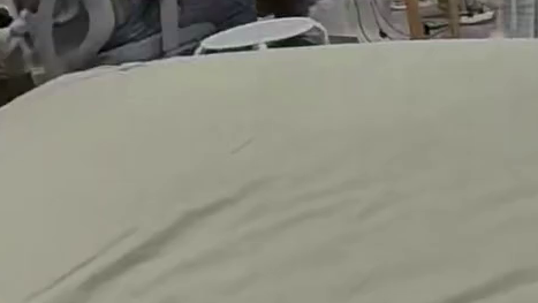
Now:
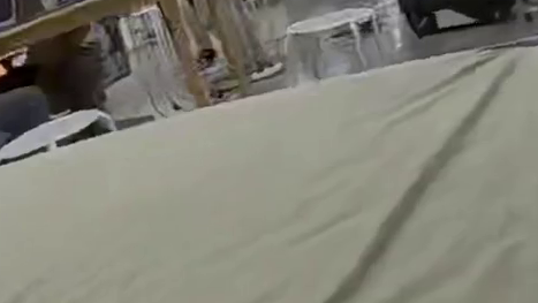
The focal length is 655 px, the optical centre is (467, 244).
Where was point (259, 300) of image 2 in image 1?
[534, 269]
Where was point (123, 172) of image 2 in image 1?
[343, 90]
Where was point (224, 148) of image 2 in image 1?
[469, 86]
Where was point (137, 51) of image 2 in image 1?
out of view
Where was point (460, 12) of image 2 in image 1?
out of view
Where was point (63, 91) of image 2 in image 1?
out of view
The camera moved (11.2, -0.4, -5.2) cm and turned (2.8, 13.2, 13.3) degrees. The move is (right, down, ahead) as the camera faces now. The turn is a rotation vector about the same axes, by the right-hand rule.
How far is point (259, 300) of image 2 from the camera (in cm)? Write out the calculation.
Match in image 1: (534, 269)
Lens distortion: too large to triangulate
Depth by eye ≈ 49.6 cm
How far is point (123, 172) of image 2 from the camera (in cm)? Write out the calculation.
Match in image 1: (343, 90)
Lens distortion: too large to triangulate
Depth by eye ≈ 88.8 cm
